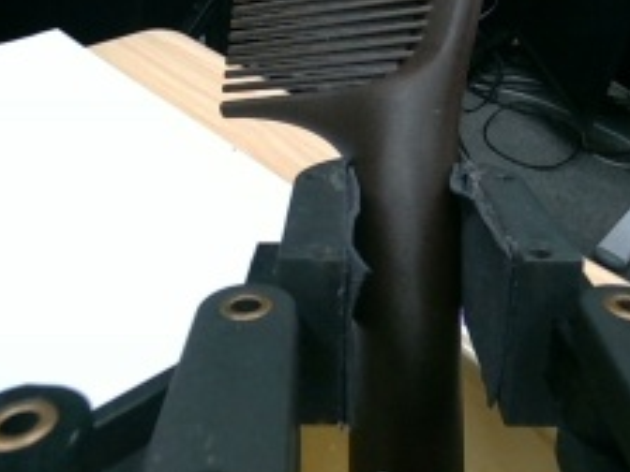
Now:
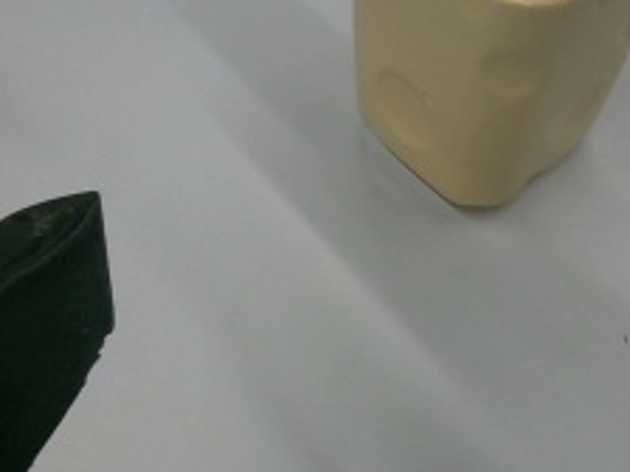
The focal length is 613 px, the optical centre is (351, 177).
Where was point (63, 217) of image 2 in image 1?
on the gripper
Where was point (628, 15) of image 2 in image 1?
out of view
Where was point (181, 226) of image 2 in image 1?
out of view
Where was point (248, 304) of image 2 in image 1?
out of view
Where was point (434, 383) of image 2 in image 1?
out of view
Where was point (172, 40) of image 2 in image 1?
out of view
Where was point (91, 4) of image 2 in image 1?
out of view
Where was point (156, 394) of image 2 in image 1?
out of view
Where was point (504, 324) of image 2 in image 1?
out of view
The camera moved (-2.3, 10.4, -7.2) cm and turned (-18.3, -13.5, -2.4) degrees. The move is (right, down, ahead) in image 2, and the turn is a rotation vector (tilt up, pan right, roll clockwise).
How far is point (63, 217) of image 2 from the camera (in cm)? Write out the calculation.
Same point in image 1: it moves with the camera, so can't triangulate
Depth ≈ 7.1 cm
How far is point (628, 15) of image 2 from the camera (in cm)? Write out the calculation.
Same point in image 1: out of view, so can't triangulate
Depth ≈ 18.9 cm
